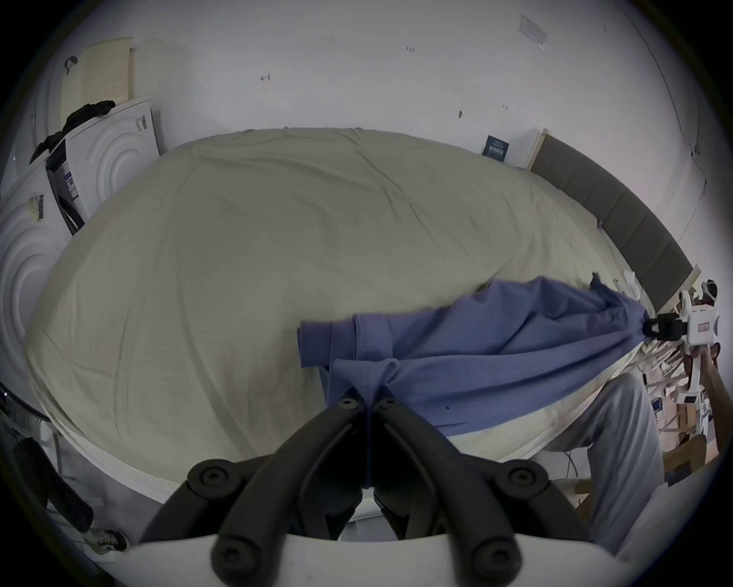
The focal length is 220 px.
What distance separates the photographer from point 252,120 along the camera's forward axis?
0.73 meters

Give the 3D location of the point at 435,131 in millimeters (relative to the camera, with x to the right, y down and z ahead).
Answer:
(360, -861, 904)

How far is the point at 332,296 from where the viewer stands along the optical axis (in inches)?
8.01

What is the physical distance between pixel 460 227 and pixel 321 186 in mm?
241

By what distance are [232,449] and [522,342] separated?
267 millimetres

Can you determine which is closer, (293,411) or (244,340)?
(293,411)

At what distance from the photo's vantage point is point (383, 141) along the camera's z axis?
0.64 meters

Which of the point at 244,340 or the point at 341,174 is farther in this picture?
the point at 341,174

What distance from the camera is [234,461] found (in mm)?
104

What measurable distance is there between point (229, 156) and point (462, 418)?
27.57 inches

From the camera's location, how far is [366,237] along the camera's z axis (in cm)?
26.5

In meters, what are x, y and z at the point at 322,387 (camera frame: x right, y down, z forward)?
(-0.033, 0.069, 0.150)

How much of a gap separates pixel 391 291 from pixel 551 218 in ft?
2.10

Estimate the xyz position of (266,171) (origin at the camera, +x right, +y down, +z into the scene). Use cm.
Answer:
(-20.4, -25.1, 36.6)

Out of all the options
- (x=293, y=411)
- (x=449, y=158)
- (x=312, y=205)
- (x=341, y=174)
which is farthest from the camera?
(x=449, y=158)

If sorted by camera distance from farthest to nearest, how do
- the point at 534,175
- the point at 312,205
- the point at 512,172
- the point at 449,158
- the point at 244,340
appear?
the point at 534,175, the point at 512,172, the point at 449,158, the point at 312,205, the point at 244,340

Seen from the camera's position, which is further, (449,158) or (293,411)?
(449,158)

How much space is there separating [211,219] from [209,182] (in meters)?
0.16

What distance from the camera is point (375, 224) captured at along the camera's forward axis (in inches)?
11.25

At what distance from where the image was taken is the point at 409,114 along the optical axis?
2.709ft

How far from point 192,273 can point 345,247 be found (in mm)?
184

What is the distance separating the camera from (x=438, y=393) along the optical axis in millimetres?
139

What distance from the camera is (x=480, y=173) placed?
0.58 metres
